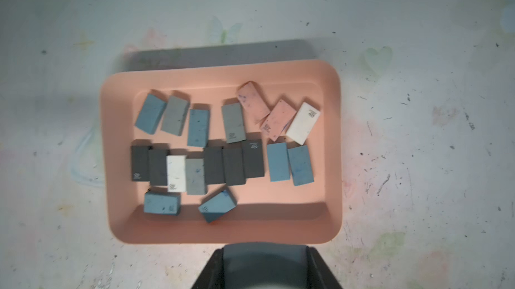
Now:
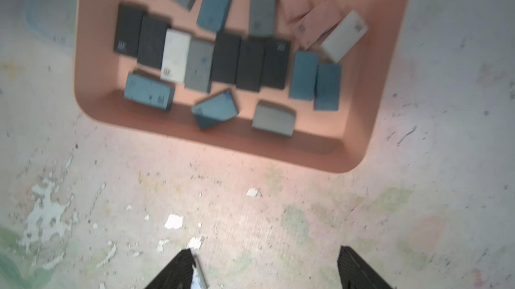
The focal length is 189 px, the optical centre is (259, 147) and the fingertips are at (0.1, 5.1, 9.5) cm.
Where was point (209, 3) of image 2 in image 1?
[193, 128]
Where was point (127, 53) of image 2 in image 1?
[142, 180]
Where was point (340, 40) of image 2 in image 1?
[300, 127]
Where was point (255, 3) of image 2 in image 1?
[227, 120]
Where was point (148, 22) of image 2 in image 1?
[153, 153]
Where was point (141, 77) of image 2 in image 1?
[154, 195]
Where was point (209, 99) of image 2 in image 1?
[212, 197]
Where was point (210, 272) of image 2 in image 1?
out of view
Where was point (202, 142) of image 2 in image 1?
[210, 234]
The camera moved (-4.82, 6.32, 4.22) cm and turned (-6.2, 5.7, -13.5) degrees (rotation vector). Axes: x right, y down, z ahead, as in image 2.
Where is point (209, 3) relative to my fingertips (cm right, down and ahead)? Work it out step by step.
In image 1: (193, 128)
Lens distortion: small, but non-square pixels can throw off triangulation
Estimated depth ≈ 18.6 cm
Right of the camera ≈ -5.0 cm
Down from the camera ≈ -13.3 cm
Offset = (right, down, depth) - fingertips = (-5.0, -13.3, 18.6) - (0.1, 5.1, 9.5) = (-5.1, -18.4, 9.1) cm
Between the fingers? no
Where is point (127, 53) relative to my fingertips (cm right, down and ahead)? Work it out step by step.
In image 1: (142, 180)
Lens distortion: small, but non-square pixels can throw off triangulation
Estimated depth ≈ 19.3 cm
Right of the camera ≈ -13.6 cm
Down from the camera ≈ -9.0 cm
Offset = (right, down, depth) - fingertips = (-13.6, -9.0, 19.3) - (0.1, 5.1, 9.5) = (-13.7, -14.1, 9.8) cm
Between the fingers? no
